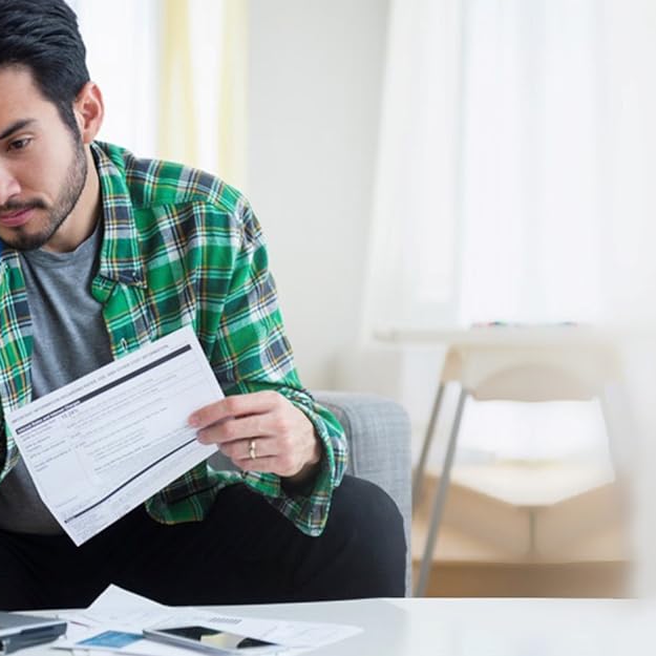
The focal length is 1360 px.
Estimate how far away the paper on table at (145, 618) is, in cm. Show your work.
Edge pixels: (68, 614), (324, 647)
Physical span ≈ 19.7 cm
Span in pixels = sqrt((324 - 68)^2 + (647 - 614)^2) = 258 px
Depth = focal length * physical span / span in pixels = 1360 * 19.7 / 258 = 103.8 cm
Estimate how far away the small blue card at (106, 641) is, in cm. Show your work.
Edge pixels: (77, 644), (143, 636)
Physical span ≈ 4.8 cm
Span in pixels = sqrt((143 - 77)^2 + (644 - 636)^2) = 66 px
Depth = focal length * physical span / span in pixels = 1360 * 4.8 / 66 = 98.9 cm
